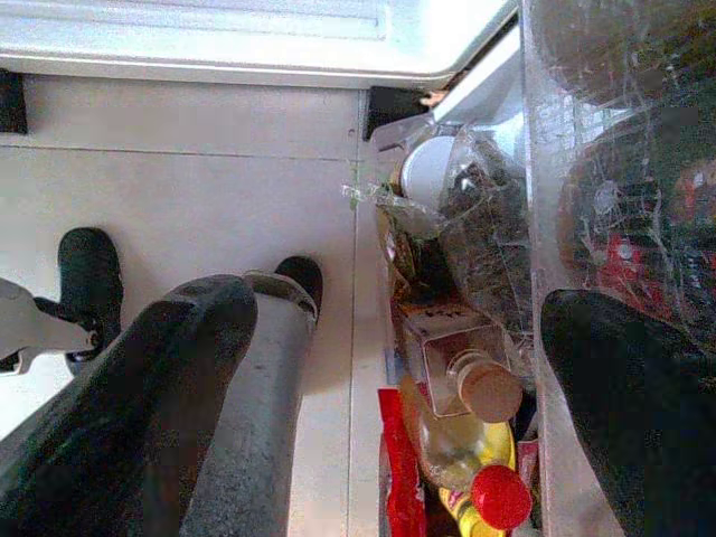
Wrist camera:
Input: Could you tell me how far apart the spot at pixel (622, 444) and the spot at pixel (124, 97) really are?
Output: 66.8 centimetres
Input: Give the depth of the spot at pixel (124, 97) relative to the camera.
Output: 58.8 centimetres
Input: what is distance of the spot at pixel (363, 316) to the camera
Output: 66.3 centimetres
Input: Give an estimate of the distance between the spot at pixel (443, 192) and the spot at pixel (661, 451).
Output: 35.3 centimetres
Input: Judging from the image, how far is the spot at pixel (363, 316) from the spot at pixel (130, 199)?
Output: 35.6 centimetres
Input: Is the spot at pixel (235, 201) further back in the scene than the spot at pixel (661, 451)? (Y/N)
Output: Y
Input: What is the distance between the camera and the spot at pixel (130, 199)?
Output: 60.2 centimetres
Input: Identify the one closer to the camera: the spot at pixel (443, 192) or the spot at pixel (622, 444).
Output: the spot at pixel (622, 444)
